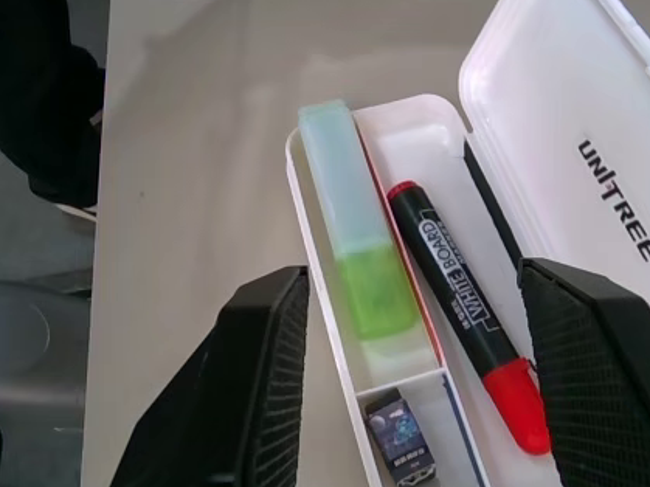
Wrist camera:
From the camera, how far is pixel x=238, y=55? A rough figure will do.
34 centimetres.
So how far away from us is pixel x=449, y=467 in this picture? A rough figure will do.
22 centimetres.
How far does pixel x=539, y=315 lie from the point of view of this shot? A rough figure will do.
10 centimetres.
